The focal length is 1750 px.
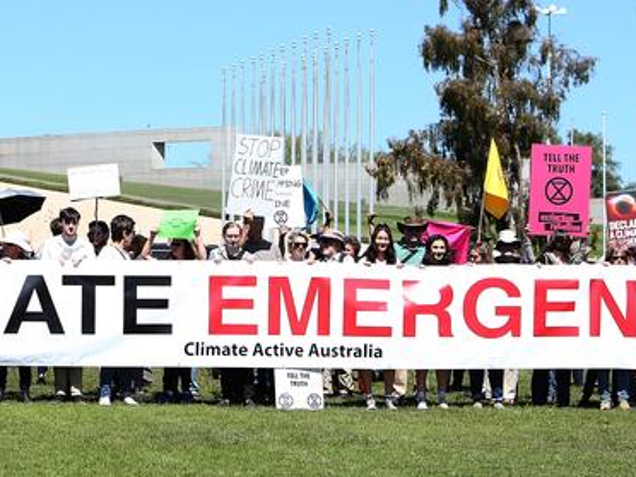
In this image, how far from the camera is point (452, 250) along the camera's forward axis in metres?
18.2

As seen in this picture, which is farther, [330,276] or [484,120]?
[484,120]

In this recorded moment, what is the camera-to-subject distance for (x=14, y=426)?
13611 mm

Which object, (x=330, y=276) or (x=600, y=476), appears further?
(x=330, y=276)

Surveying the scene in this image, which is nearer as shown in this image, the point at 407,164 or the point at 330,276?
the point at 330,276

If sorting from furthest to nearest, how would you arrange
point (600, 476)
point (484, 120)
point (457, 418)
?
point (484, 120)
point (457, 418)
point (600, 476)

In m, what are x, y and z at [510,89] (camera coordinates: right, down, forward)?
(6.76, -5.23, 61.97)

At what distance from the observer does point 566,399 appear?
17.5 m

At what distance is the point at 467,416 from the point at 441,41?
1780 inches

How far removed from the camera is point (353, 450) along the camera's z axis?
12509mm

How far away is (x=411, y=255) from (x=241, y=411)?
9.69 feet

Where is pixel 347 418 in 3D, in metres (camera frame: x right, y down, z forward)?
(0.26, 1.56, 15.25)

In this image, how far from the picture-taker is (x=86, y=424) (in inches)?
548

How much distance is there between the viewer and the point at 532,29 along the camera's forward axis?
207 feet

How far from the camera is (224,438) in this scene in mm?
13015

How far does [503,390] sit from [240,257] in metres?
2.93

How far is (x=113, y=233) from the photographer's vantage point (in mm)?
16877

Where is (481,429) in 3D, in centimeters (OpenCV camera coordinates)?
(133, 156, 1439)

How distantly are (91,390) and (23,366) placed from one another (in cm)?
178

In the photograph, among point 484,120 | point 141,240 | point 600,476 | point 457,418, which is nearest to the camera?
point 600,476

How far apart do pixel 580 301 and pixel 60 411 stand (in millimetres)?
5161

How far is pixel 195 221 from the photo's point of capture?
1818 cm

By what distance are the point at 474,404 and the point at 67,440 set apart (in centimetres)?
551
